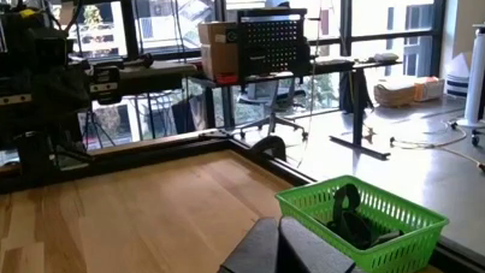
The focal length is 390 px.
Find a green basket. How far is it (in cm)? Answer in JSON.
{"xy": [389, 261], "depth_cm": 35.1}
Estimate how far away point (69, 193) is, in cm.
64.9
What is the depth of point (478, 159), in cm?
303.3
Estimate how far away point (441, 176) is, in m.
2.803
